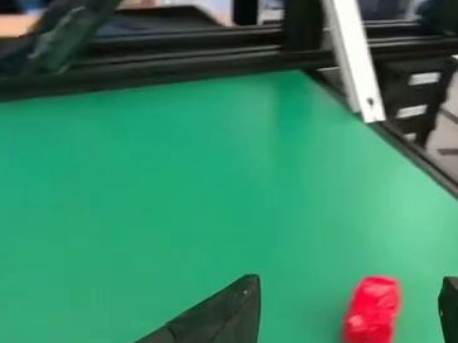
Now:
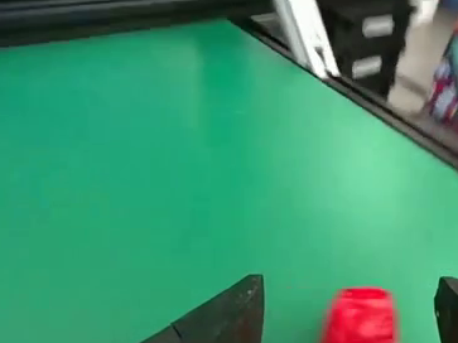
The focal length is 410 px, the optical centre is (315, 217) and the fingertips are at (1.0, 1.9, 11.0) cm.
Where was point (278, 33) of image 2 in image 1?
[338, 84]
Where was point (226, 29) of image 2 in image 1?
[297, 78]
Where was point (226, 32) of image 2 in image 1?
[296, 81]
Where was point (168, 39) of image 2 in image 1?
[246, 85]
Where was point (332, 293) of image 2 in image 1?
[356, 278]
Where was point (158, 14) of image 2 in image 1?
[243, 65]
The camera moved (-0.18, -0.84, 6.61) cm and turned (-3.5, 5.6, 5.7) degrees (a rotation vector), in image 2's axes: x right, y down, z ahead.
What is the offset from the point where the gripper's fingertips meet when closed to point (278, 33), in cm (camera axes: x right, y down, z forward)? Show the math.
Same point in image 1: (338, 84)
Lens distortion: small
Corrected for the turn = (338, 84) rotated by (3.5, -5.6, -5.7) degrees = (283, 56)
Shift in y = 56 - 33 = 23 px
Pixels from centre = 56 - 217 = -161 px
Depth = (focal length * move down - pixels from centre * move ahead) / shift = (410 * (-0.84) - (-161) * 6.61) / 23 = (-344.4 - (-1064.21)) / 23 = 719.81 / 23 = 31.3 cm
Right of the camera = (x - centre x) * depth / focal length = (278 - 315) * 31.3 / 410 = -2.8 cm
Down from the camera = (y - centre y) * depth / focal length = (33 - 217) * 31.3 / 410 = -14.0 cm
From the fingertips = (right, down, depth) - fingertips = (-2.8, -14.0, 31.3) - (1.0, 1.9, 11.0) = (-3.8, -15.9, 20.3) cm
Between the fingers? no
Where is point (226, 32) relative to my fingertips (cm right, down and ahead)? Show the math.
Same point in image 1: (296, 81)
Lens distortion: small
Corrected for the turn = (296, 81) rotated by (3.5, -5.6, -5.7) degrees = (239, 56)
Shift in y = 56 - 32 = 24 px
Pixels from centre = 56 - 217 = -161 px
Depth = (focal length * move down - pixels from centre * move ahead) / shift = (410 * (-0.84) - (-161) * 6.61) / 24 = (-344.4 - (-1064.21)) / 24 = 719.81 / 24 = 30.0 cm
Right of the camera ~ -6.5 cm
Down from the camera ~ -13.7 cm
From the fingertips = (right, down, depth) - fingertips = (-6.5, -13.7, 30.0) - (1.0, 1.9, 11.0) = (-7.5, -15.6, 19.0) cm
Between the fingers? no
